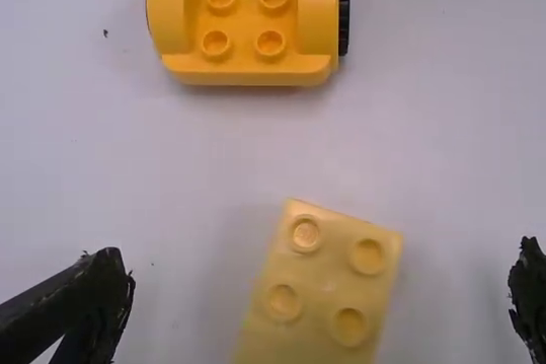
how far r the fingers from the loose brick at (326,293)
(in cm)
0.6 cm
